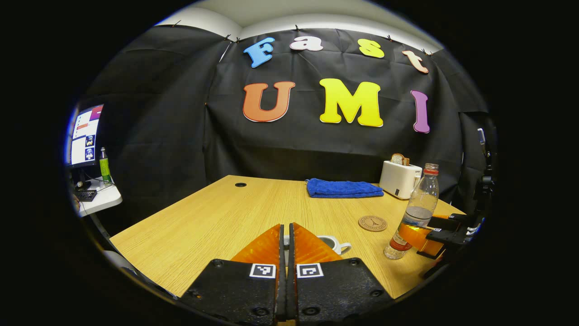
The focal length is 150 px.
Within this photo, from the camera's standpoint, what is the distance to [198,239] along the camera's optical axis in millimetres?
205

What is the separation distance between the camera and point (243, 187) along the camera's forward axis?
568 millimetres

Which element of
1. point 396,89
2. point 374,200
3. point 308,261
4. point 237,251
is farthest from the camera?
point 396,89

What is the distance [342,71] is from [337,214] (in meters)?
0.830

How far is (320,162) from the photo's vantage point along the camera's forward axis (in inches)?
27.67

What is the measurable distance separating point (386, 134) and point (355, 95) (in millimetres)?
288

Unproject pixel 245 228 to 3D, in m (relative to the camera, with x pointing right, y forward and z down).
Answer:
(-0.098, 0.285, 0.166)

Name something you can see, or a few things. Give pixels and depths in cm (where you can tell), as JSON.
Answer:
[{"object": "teapot", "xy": [334, 244]}, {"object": "monitor", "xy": [85, 135]}, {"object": "round coaster", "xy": [373, 222], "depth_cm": 30.7}, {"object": "green bottle", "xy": [105, 165]}, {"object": "white toaster", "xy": [400, 179], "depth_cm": 45.2}, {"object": "folded blue towel", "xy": [344, 189], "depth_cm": 54.3}]

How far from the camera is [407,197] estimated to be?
42.6cm

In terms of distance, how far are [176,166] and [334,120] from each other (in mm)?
870

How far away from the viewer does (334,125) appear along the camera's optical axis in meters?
0.670

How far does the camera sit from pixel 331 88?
2.110 ft

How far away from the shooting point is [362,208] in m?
0.413

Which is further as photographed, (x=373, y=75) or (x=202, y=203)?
(x=373, y=75)

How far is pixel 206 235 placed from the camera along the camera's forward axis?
228 mm

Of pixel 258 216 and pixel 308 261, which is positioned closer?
pixel 308 261

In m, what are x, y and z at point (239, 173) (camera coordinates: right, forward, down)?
(-0.286, 0.797, 0.060)

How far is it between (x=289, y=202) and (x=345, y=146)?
1.387 ft
